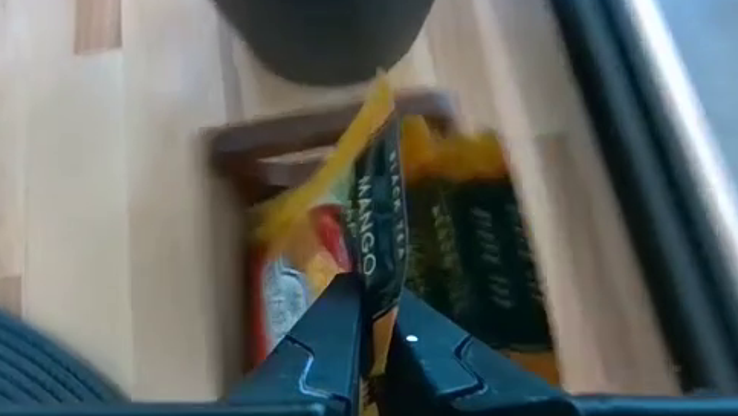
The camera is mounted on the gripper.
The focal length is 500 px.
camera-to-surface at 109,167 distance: 197 millimetres
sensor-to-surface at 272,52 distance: 190 millimetres
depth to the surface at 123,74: 210 millimetres
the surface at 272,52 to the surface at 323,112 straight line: 31 millimetres
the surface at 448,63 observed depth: 213 millimetres
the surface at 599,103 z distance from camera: 199 millimetres
